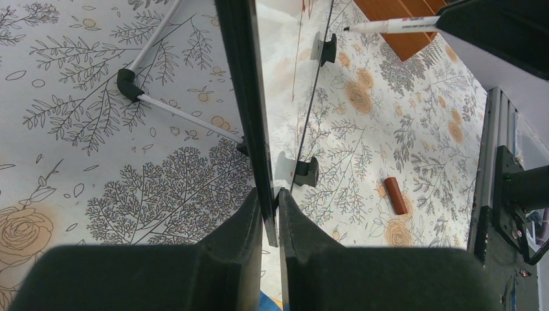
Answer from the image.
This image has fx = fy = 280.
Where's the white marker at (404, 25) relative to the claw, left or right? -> right
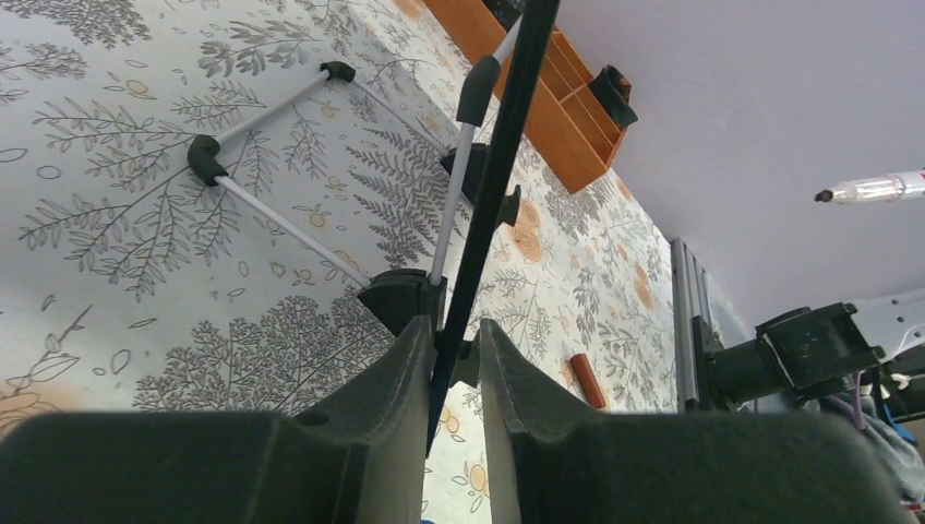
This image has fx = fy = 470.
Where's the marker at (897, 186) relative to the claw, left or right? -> right
